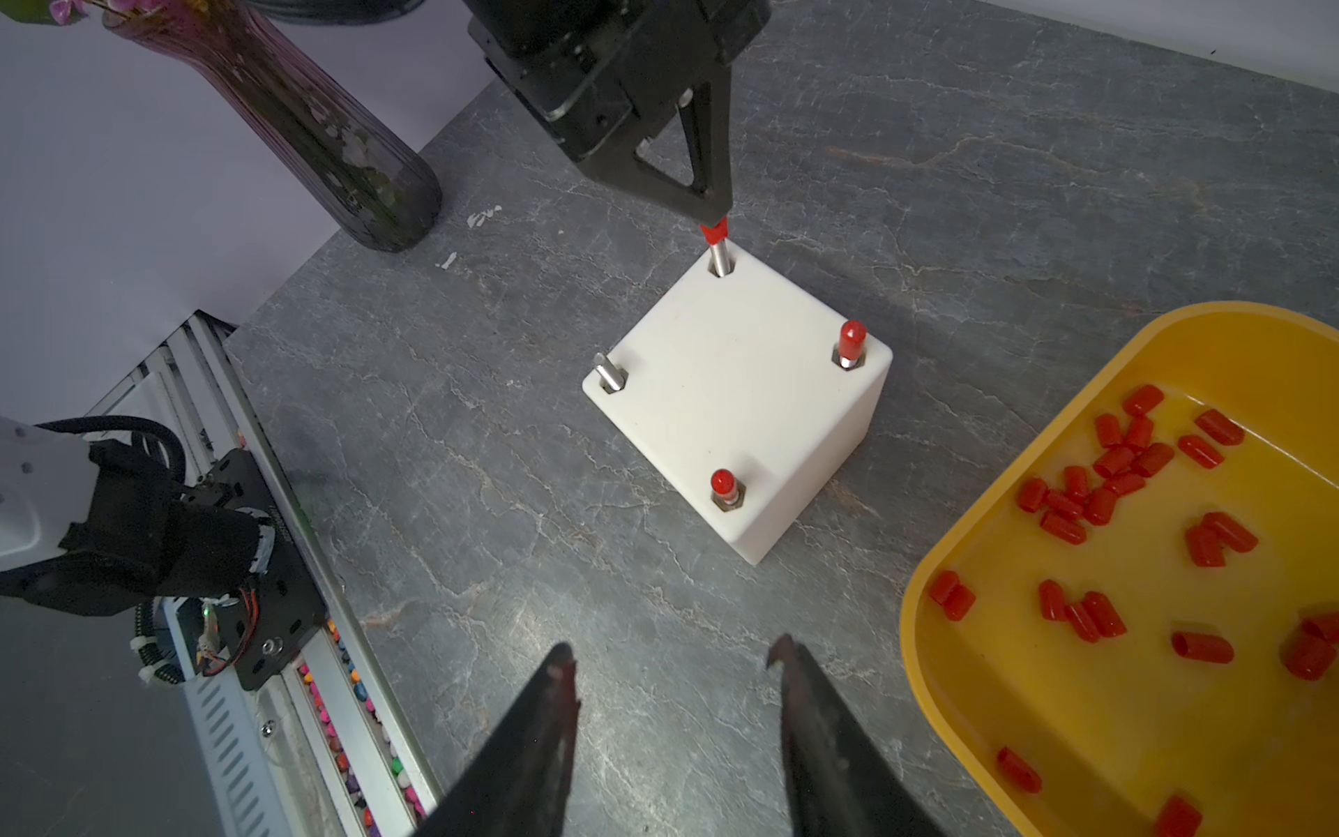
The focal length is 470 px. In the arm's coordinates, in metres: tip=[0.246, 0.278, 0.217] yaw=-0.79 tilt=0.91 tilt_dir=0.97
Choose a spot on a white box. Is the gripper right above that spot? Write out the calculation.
White box: at (736, 396)
Spot straight below the gripper: (758, 649)
Error right in the image ≈ 0.005 m (measured parallel to the ground, though from here the point appears left of the landing spot)
Error up in the image ≈ 0.100 m
Image right, in the arm's axes = (cos(yaw), sin(yaw)) = (cos(-0.79), sin(-0.79)) = (0.704, -0.710)
Image up, in the arm's axes = (-sin(yaw), cos(yaw)) = (0.710, 0.704)
Move = error right × image right + error up × image up = 0.005 × (0.704, -0.710) + 0.100 × (0.710, 0.704) = (0.075, 0.067) m
New position = tip + move = (0.246, 0.278) + (0.075, 0.067) = (0.321, 0.345) m
Length of the move = √(0.075² + 0.067²) = 0.101 m
Lined up (within 0.02 m)? 0.101 ≥ 0.02, so no
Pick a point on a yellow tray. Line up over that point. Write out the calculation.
Yellow tray: at (1132, 725)
Spot straight below the gripper: (758, 649)
Error right in the image ≈ 0.175 m
Error up in the image ≈ -0.029 m
Image right, in the arm's axes = (cos(yaw), sin(yaw)) = (cos(-0.79), sin(-0.79)) = (0.704, -0.710)
Image up, in the arm's axes = (-sin(yaw), cos(yaw)) = (0.710, 0.704)
Move = error right × image right + error up × image up = 0.175 × (0.704, -0.710) + (-0.029) × (0.710, 0.704) = (0.103, -0.145) m
New position = tip + move = (0.246, 0.278) + (0.103, -0.145) = (0.349, 0.133) m
Length of the move = √(0.103² + (-0.145)²) = 0.178 m
Already lined up (within 0.02 m)? 0.178 ≥ 0.02, so no
